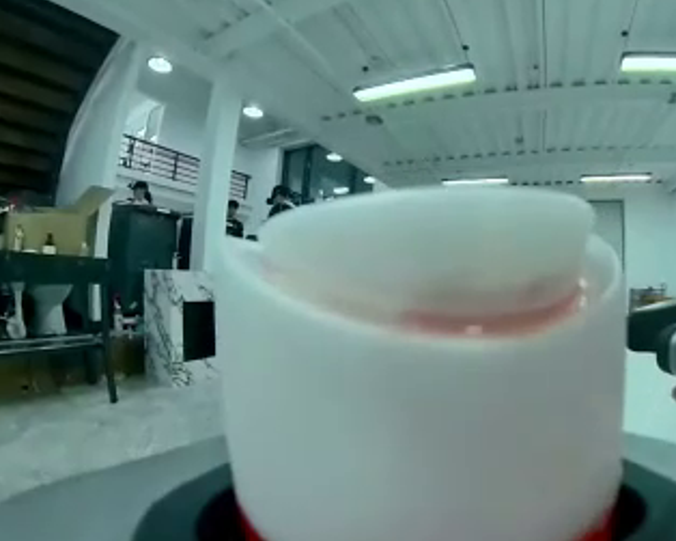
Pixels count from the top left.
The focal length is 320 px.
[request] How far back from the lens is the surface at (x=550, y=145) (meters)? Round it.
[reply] I'd say 3.88 m.
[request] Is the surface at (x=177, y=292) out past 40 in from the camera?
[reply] yes
